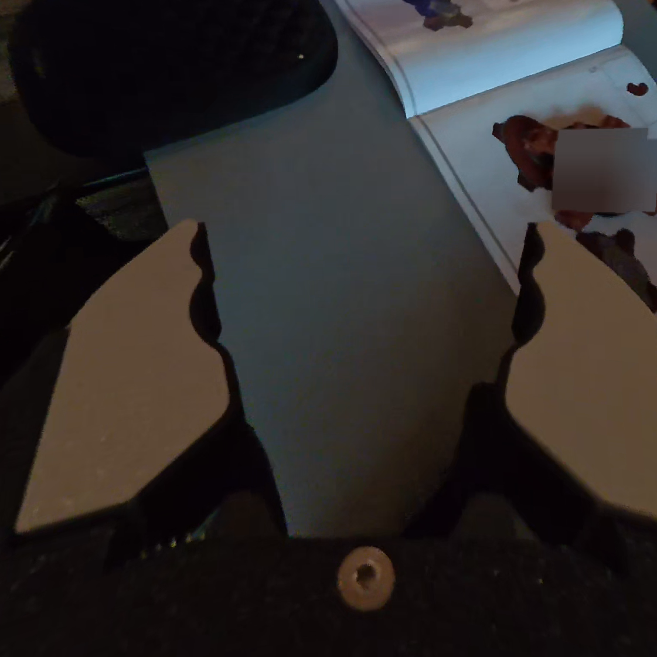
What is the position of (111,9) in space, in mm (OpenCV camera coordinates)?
(-128, -191, 265)

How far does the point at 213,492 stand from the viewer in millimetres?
78

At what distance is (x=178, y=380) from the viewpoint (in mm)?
81

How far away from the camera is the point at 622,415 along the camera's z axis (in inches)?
2.76

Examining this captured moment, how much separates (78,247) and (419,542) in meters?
0.355

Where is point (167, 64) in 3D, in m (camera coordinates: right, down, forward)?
(-0.091, -0.152, 0.257)

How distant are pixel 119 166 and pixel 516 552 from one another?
1.138 ft

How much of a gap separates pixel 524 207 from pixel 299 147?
13.7cm

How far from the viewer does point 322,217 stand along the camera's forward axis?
0.255 metres

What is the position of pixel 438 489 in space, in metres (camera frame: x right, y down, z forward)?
(0.051, 0.069, 0.223)

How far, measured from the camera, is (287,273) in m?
0.248

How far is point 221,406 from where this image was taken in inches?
3.01

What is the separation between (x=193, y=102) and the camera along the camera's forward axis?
253 mm

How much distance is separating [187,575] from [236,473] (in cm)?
17.5

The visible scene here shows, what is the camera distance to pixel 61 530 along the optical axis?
6.5cm

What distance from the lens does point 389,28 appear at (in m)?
0.280
